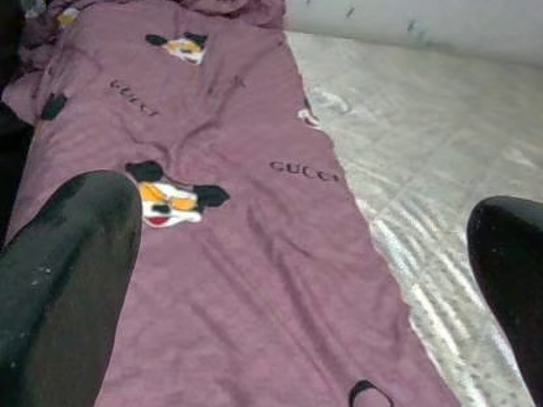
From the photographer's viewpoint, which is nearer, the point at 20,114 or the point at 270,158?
the point at 270,158

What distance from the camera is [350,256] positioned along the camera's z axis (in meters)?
0.666

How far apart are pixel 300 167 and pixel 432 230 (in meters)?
0.215

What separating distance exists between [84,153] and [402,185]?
0.491 metres

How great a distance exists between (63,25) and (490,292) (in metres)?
1.178

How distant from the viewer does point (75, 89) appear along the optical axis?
83.8 centimetres

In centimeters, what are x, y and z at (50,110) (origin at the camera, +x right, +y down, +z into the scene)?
(-34.1, -14.4, 81.3)

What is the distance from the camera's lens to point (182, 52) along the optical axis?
1017mm

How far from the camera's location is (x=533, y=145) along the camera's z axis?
3.636 ft

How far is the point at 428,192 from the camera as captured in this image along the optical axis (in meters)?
0.862

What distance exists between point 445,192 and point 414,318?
1.017ft

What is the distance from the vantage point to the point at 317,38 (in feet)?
4.411

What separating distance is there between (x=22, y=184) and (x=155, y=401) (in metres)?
0.402

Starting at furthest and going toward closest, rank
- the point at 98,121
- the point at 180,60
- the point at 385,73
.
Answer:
the point at 385,73 → the point at 180,60 → the point at 98,121

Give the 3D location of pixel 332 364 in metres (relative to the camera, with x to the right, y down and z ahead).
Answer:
(0.059, 0.157, 0.526)

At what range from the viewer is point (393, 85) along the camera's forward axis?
120.2 cm

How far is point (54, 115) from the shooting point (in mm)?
793

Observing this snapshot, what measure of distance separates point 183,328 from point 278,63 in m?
0.685

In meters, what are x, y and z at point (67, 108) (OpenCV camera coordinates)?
(-0.308, -0.143, 0.795)

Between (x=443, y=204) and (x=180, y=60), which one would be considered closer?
(x=443, y=204)

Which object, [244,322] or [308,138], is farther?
[308,138]

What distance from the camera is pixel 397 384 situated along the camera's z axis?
0.517m

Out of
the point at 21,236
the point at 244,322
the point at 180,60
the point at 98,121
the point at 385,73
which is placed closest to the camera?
the point at 21,236
